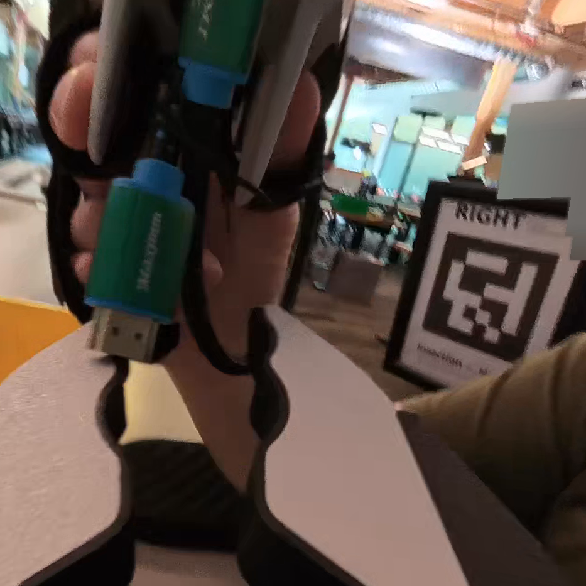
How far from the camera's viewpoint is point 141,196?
0.322ft

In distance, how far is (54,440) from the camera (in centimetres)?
7.6

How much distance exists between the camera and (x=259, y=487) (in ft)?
0.244

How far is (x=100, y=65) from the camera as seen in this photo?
0.109 m

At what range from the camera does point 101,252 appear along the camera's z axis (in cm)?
9.8

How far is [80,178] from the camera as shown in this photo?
0.146 meters

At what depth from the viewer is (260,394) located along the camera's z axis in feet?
0.339

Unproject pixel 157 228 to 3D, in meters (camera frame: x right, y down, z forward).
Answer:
(-0.029, -0.012, 0.100)

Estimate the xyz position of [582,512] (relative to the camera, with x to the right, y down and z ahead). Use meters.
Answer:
(0.173, 0.141, 0.344)

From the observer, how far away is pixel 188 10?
103 millimetres

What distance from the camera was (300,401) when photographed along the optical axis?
0.095 metres

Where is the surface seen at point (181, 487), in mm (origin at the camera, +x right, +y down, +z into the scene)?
(-96, 162, 392)
